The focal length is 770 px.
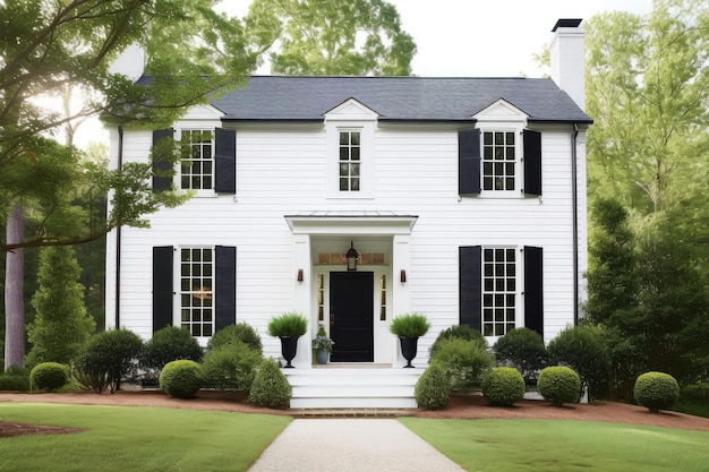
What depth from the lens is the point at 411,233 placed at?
1964cm

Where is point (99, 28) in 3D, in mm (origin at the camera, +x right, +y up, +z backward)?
(-3769, 3059, -11414)

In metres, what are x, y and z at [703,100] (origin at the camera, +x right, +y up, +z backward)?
(14.64, 5.69, -32.41)

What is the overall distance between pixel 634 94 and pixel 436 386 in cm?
2252

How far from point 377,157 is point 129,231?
21.5ft

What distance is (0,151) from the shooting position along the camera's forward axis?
42.9 ft

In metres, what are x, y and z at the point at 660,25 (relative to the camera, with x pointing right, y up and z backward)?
(12.92, 8.89, -32.62)

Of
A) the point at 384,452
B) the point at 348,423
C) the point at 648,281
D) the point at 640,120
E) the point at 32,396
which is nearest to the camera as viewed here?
the point at 384,452

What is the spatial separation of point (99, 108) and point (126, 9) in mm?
1525

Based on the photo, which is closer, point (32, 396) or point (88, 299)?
point (32, 396)

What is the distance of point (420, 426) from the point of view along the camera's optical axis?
535 inches

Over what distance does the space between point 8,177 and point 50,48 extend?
2608 mm

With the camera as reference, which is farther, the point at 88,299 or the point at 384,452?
the point at 88,299

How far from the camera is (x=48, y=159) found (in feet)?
40.5

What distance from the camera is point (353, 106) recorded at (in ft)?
65.1

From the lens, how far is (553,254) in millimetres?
19672

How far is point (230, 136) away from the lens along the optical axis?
64.0ft

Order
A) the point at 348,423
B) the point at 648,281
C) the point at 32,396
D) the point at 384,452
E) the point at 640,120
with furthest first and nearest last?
1. the point at 640,120
2. the point at 648,281
3. the point at 32,396
4. the point at 348,423
5. the point at 384,452

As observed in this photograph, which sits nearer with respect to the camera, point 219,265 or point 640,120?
point 219,265

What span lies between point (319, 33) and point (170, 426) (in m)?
24.6

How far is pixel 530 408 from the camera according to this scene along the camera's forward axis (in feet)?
54.1

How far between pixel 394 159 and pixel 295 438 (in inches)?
379

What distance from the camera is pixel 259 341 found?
1870 cm
